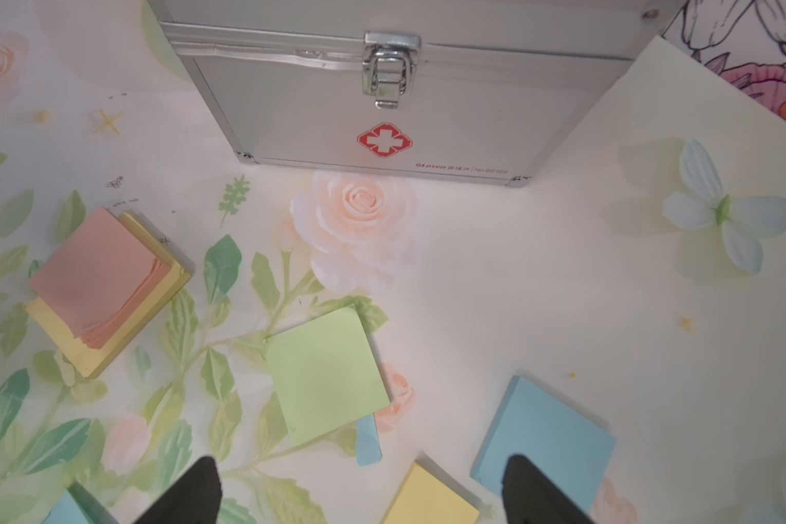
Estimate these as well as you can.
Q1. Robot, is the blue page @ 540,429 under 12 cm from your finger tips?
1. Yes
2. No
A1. 2

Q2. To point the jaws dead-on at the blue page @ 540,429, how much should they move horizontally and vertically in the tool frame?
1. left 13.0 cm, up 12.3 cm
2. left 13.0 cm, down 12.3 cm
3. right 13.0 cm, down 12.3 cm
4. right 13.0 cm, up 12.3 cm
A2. 3

